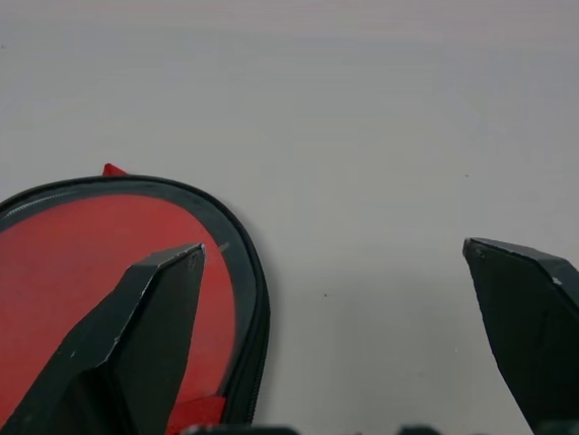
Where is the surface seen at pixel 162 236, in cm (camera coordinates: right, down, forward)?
(-6.4, 1.0, 20.1)

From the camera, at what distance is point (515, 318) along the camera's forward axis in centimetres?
8.1

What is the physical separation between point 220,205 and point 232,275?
0.156 ft

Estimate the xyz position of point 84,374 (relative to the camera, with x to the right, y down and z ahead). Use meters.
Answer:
(-0.029, 0.023, 0.057)

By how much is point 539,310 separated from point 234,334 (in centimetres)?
11.9

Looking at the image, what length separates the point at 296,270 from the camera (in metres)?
0.21

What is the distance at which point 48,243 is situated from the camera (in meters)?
0.21

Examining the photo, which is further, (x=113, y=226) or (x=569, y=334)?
(x=113, y=226)

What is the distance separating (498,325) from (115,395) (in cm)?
7.7

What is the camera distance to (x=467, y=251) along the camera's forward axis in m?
0.10

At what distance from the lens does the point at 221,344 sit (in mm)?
162

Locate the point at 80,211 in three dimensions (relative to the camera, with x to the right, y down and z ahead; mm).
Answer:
(-116, -3, 220)

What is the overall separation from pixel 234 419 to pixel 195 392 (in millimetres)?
18

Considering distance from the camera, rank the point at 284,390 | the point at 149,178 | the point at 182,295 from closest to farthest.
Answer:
the point at 182,295 < the point at 284,390 < the point at 149,178

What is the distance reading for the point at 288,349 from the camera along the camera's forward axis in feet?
0.60

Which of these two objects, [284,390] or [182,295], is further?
[284,390]

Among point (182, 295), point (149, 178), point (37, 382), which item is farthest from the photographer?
point (149, 178)

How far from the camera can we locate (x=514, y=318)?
8.1 centimetres

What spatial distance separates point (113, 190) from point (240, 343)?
12.6cm

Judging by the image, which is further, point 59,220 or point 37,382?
point 59,220

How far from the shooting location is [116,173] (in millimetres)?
247

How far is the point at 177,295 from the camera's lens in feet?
0.28
